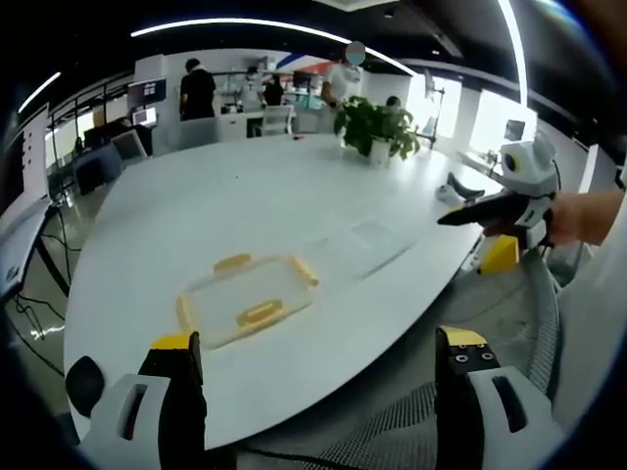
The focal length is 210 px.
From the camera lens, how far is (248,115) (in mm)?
2447

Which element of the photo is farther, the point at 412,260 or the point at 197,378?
the point at 412,260

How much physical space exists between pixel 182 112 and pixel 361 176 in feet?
7.208

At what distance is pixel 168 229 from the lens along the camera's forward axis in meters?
0.360

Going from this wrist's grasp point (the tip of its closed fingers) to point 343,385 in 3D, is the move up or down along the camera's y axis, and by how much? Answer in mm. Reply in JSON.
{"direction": "down", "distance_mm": 117}

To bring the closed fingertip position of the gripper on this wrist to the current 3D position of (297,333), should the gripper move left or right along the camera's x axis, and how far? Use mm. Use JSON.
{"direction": "left", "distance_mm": 24}

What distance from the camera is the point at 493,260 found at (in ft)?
0.476

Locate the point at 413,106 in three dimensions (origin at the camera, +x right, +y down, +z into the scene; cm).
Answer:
(266.7, -364.3, 458.4)

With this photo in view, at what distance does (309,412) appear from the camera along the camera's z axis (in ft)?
0.537

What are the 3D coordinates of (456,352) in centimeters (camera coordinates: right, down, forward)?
(6.2, 5.3, 6.8)

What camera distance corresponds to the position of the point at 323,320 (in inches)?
10.02

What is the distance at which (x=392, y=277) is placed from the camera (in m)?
0.329

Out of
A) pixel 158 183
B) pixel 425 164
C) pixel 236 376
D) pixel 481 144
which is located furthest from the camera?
pixel 481 144

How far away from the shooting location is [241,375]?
180mm

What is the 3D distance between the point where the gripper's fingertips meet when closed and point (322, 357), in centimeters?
12.7

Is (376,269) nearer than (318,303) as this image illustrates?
No

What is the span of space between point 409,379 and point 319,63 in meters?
6.469

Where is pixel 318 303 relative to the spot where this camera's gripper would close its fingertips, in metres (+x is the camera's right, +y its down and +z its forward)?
(0.002, 0.042, 0.152)

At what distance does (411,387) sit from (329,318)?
0.139 metres

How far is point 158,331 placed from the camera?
0.634 feet

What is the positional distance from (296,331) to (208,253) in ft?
0.677

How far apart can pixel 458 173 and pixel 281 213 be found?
1.220 m

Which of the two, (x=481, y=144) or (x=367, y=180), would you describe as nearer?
(x=367, y=180)

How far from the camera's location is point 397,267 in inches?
13.68

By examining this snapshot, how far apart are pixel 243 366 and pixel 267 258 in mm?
183

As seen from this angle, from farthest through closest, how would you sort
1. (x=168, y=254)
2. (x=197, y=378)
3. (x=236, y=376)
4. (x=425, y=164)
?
(x=425, y=164), (x=168, y=254), (x=236, y=376), (x=197, y=378)

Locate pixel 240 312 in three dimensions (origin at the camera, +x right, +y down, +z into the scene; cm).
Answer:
(-10.3, 10.1, 24.6)
